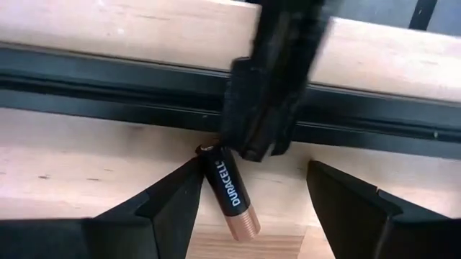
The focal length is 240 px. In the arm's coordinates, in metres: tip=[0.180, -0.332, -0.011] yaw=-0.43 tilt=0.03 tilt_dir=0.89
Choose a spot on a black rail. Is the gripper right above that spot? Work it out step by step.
Black rail: at (108, 97)
Going straight down, the gripper lands at: (257, 169)
Error right in the picture: about -0.056 m
Error up in the picture: about 0.037 m
Picture right, in the arm's axes = (cos(yaw), sin(yaw)) = (cos(-0.43), sin(-0.43)) = (0.909, -0.417)
Picture up, in the arm's axes = (-sin(yaw), cos(yaw)) = (0.417, 0.909)
Move = error right * picture right + error up * picture up = -0.056 * (0.909, -0.417) + 0.037 * (0.417, 0.909) = (-0.035, 0.057) m
Target = tip + move = (0.180, -0.332) + (-0.035, 0.057) = (0.145, -0.275) m
Length of the move = sqrt((-0.035)^2 + 0.057^2) = 0.067 m
Lined up (within 0.02 m)? 0.067 >= 0.02, so no
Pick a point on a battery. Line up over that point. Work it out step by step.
Battery: at (230, 191)
Going straight down, the gripper lands at: (257, 169)
Error right in the picture: about -0.013 m
Error up in the picture: about 0.000 m
Picture right, in the arm's axes = (cos(yaw), sin(yaw)) = (cos(-0.43), sin(-0.43)) = (0.909, -0.417)
Picture up, in the arm's axes = (-sin(yaw), cos(yaw)) = (0.417, 0.909)
Move = error right * picture right + error up * picture up = -0.013 * (0.909, -0.417) + 0.000 * (0.417, 0.909) = (-0.012, 0.005) m
Target = tip + move = (0.180, -0.332) + (-0.012, 0.005) = (0.168, -0.327) m
Length of the move = sqrt((-0.012)^2 + 0.005^2) = 0.013 m
Already lined up (within 0.02 m)? 0.013 < 0.02, so yes
